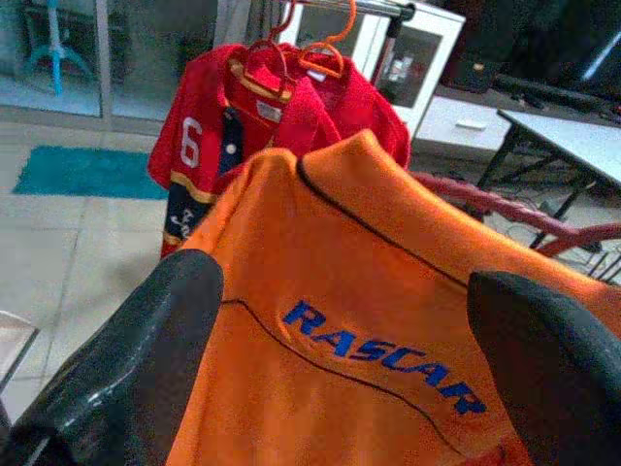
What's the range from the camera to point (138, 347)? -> roughly 6.2 cm
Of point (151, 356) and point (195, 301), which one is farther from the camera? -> point (195, 301)
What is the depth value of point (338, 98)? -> roughly 58.4 cm
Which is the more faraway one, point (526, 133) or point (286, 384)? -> point (526, 133)
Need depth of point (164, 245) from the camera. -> roughly 74.2 cm
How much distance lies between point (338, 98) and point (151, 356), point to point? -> roughly 56.7 cm
